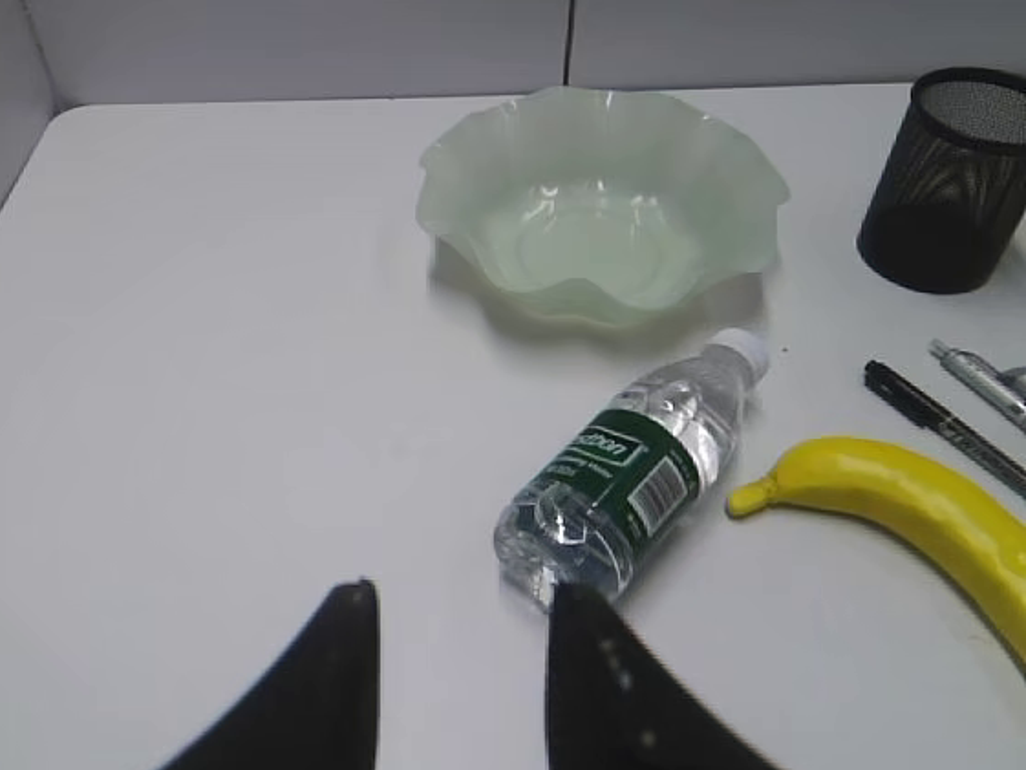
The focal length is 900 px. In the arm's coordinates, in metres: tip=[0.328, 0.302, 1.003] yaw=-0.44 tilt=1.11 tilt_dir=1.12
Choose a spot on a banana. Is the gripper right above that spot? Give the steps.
Banana: at (898, 503)
Where the gripper would land: below the image
Gap right in the image: about 0.201 m
Gap up in the image: about 0.184 m
Image right, in the arm's axes = (cos(yaw), sin(yaw)) = (cos(-0.44), sin(-0.44)) = (0.905, -0.426)
Image up, in the arm's axes = (-sin(yaw), cos(yaw)) = (0.426, 0.905)
Move = gap right * image right + gap up * image up = 0.201 * (0.905, -0.426) + 0.184 * (0.426, 0.905) = (0.260, 0.081) m
Goal = tip + move = (0.328, 0.302) + (0.260, 0.081) = (0.588, 0.383) m
Distance to move = sqrt(0.260^2 + 0.081^2) = 0.272 m
Lined up (within 0.02 m)? 0.272 >= 0.02, so no
